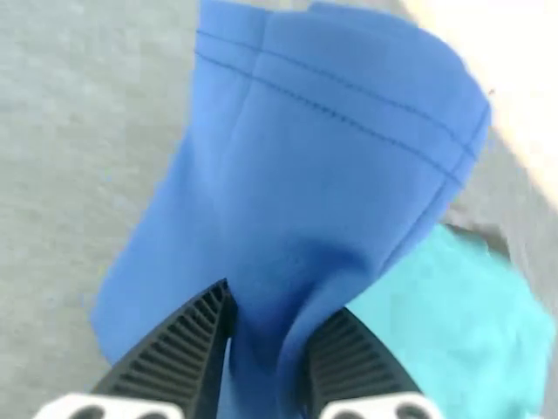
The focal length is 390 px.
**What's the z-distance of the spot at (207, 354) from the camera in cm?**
9.2

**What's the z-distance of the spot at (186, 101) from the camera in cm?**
26.5

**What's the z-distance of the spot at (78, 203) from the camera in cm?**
23.4

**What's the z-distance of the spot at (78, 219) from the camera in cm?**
23.2

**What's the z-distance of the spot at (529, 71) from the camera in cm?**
33.3

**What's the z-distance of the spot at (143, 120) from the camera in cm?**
25.5

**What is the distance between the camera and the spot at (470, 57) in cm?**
34.3

